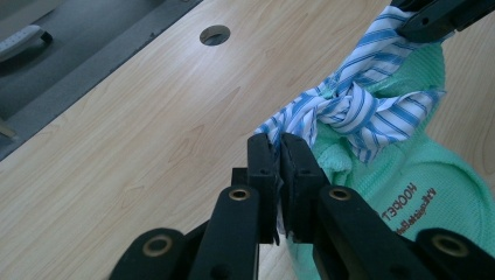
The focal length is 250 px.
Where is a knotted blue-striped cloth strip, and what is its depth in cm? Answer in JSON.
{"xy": [377, 121], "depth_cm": 11.4}
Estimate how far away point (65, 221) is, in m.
0.275
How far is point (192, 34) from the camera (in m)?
0.402
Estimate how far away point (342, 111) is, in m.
0.101
